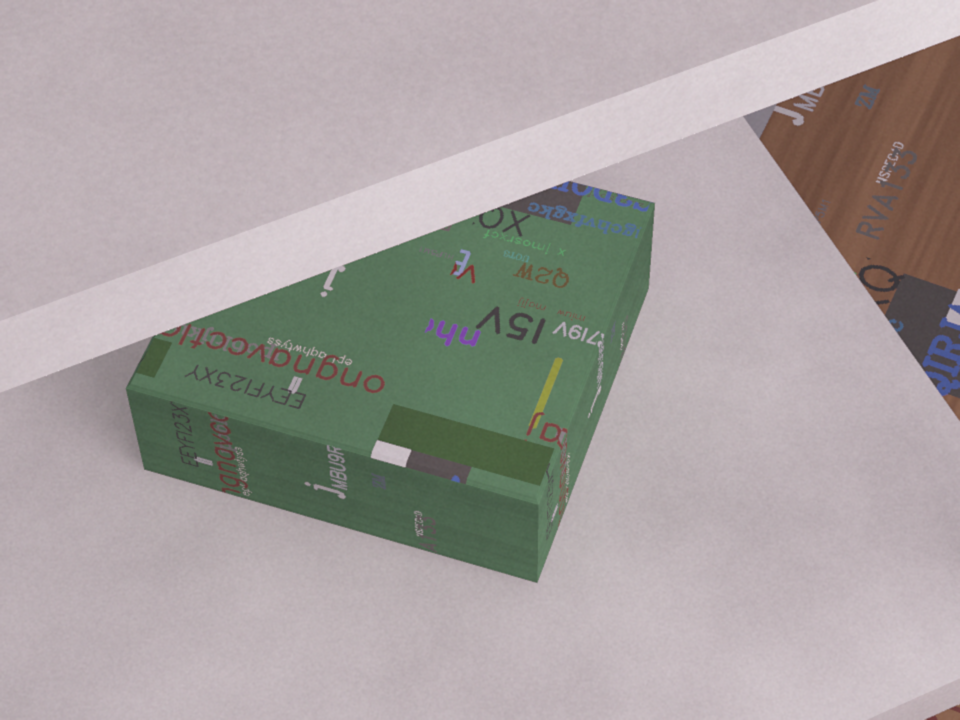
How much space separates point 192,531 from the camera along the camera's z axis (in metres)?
0.465

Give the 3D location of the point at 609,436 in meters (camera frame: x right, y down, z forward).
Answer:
(0.025, 0.015, 0.477)

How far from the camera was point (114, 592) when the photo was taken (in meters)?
0.458

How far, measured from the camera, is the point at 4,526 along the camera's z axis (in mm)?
467

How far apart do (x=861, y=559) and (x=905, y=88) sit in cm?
37.7

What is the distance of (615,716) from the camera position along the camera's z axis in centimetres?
44.1

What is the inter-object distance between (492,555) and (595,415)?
3.7cm

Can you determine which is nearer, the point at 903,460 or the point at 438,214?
the point at 438,214

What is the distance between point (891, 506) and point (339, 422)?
0.108 m

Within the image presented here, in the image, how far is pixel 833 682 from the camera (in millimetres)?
445

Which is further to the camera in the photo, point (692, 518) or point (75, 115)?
point (692, 518)

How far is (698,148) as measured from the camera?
520 mm

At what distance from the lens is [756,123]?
0.799 m

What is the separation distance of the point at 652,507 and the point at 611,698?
4.2 cm

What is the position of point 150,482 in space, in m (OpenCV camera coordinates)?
(-0.064, 0.024, 0.472)

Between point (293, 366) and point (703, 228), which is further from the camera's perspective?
point (703, 228)

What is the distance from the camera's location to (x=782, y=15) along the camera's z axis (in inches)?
10.77
